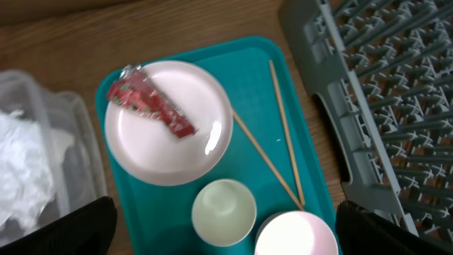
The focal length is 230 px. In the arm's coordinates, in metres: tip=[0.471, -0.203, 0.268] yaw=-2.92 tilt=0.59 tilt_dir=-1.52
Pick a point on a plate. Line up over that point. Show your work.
Plate: pixel (165, 160)
Spot straight below the gripper: (207, 171)
Error right in the picture ≈ -0.062 m
Error up in the picture ≈ 0.016 m
Picture right, in the arm's axes = (cos(yaw), sin(yaw)) = (cos(-2.92), sin(-2.92)) = (-0.976, -0.220)
Picture up, in the arm's axes = (-sin(yaw), cos(yaw)) = (0.220, -0.976)
Move = error right · picture right + error up · picture up = -0.062 · (-0.976, -0.220) + 0.016 · (0.220, -0.976) = (0.064, -0.002) m
New position = tip + move = (0.471, -0.203) + (0.064, -0.002) = (0.535, -0.205) m
Length of the move = √(0.064² + (-0.002)²) = 0.064 m
Already lined up (within 0.02 m)? 0.064 ≥ 0.02, so no
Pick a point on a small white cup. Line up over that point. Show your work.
Small white cup: pixel (224, 209)
Spot straight below the gripper: (207, 171)
Error right in the picture ≈ 0.027 m
Error up in the picture ≈ -0.057 m
Picture right, in the arm's axes = (cos(yaw), sin(yaw)) = (cos(-2.92), sin(-2.92)) = (-0.976, -0.220)
Picture up, in the arm's axes = (-sin(yaw), cos(yaw)) = (0.220, -0.976)
Move = error right · picture right + error up · picture up = 0.027 · (-0.976, -0.220) + (-0.057) · (0.220, -0.976) = (-0.039, 0.050) m
New position = tip + move = (0.471, -0.203) + (-0.039, 0.050) = (0.432, -0.153) m
Length of the move = √((-0.039)² + 0.050²) = 0.063 m
Already lined up (within 0.02 m)? 0.063 ≥ 0.02, so no
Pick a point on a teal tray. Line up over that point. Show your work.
Teal tray: pixel (235, 59)
Spot straight below the gripper: (207, 171)
Error right in the picture ≈ 0.042 m
Error up in the picture ≈ 0.180 m
Picture right, in the arm's axes = (cos(yaw), sin(yaw)) = (cos(-2.92), sin(-2.92)) = (-0.976, -0.220)
Picture up, in the arm's axes = (-sin(yaw), cos(yaw)) = (0.220, -0.976)
Move = error right · picture right + error up · picture up = 0.042 · (-0.976, -0.220) + 0.180 · (0.220, -0.976) = (-0.001, -0.185) m
New position = tip + move = (0.471, -0.203) + (-0.001, -0.185) = (0.470, -0.388) m
Length of the move = √((-0.001)² + (-0.185)²) = 0.185 m
Already lined up (within 0.02 m)? 0.185 ≥ 0.02, so no
